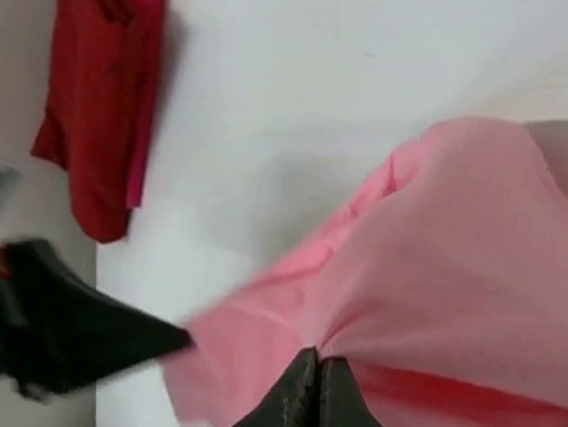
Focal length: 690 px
Estimate how far from the lens the surface at 509,67 is. Use meters. Just the number.
=> 0.368
Quick one: depth of the surface at 547,128 (meters)? Just the number.
=> 0.347
Less than 0.2 meters between the lens and the surface at 554,27? True or false?
=> False.
What is the Euclidean distance between the surface at 547,128 and the surface at 554,27 (meters)? Just the number.
=> 0.051
How far off is the surface at 338,18 from the surface at 395,62 (meters)? Just the number.
=> 0.070
So which is further, the surface at 563,79 or the surface at 395,62?
=> surface at 395,62
Quick one: the surface at 200,279 nearer the lens than the surface at 338,18? True or false?
=> False.
Judging from the image, how far is the surface at 509,67 from the surface at 200,279 (meters)? Just the number.
=> 0.368
